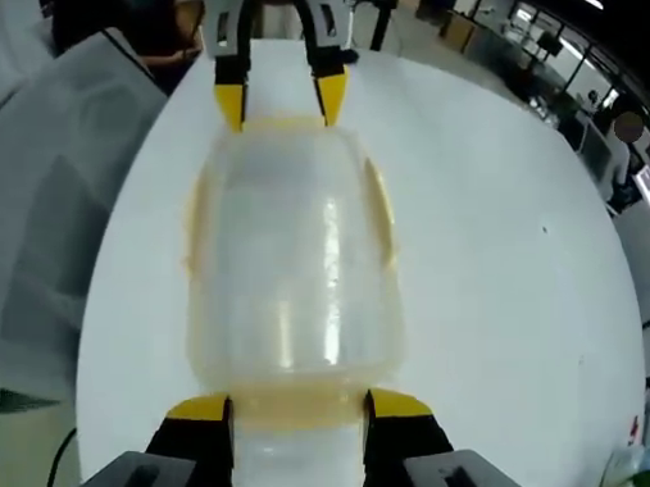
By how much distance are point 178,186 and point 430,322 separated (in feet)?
0.927

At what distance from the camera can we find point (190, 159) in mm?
272

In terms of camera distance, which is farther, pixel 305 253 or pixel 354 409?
pixel 305 253

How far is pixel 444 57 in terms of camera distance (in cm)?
288.4

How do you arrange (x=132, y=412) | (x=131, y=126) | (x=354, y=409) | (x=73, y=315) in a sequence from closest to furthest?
(x=354, y=409) < (x=132, y=412) < (x=73, y=315) < (x=131, y=126)

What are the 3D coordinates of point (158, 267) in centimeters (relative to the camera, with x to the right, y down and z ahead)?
(-14.6, 1.9, 20.7)

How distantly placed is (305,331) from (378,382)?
0.072 m

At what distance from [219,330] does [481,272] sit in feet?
0.874

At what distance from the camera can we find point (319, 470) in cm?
15.1

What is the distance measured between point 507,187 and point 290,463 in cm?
45.6

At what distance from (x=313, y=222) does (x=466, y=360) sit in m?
0.190

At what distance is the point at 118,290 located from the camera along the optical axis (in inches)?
7.41

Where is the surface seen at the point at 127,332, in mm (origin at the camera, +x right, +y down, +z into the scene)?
(-163, 72, 173)

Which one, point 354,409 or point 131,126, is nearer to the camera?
point 354,409

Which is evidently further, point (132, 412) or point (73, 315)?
point (73, 315)

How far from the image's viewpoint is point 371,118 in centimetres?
36.4

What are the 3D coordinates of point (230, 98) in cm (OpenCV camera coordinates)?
(-6.6, -10.7, 16.8)

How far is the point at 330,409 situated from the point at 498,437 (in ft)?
0.731

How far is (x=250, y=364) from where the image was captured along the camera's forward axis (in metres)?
0.148

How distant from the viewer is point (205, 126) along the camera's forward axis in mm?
304

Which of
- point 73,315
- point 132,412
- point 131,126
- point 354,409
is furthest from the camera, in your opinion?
point 131,126

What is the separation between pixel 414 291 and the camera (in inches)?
9.42

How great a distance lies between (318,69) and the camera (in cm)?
16.1
